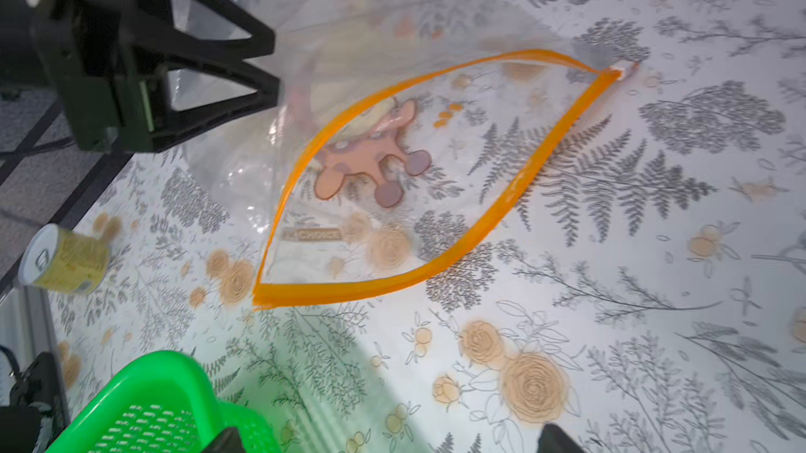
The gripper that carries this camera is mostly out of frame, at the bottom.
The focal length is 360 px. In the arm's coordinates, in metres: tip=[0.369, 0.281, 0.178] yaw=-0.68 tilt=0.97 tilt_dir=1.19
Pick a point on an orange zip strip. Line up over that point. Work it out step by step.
Orange zip strip: at (274, 295)
Where the gripper would land: (490, 435)
Gap right in the picture: about -0.182 m
Gap up in the picture: about 0.105 m
Picture right, in the arm's axes = (cos(yaw), sin(yaw)) = (cos(-0.68), sin(-0.68)) = (0.778, -0.629)
Picture up, in the arm's axes = (-sin(yaw), cos(yaw)) = (0.629, 0.778)
Move = gap right * picture right + gap up * picture up = -0.182 * (0.778, -0.629) + 0.105 * (0.629, 0.778) = (-0.076, 0.196) m
Goal = tip + move = (0.369, 0.281) + (-0.076, 0.196) = (0.293, 0.477) m
Distance to move = sqrt((-0.076)^2 + 0.196^2) = 0.210 m
Lined up before moving (within 0.02 m)? 0.210 >= 0.02, so no
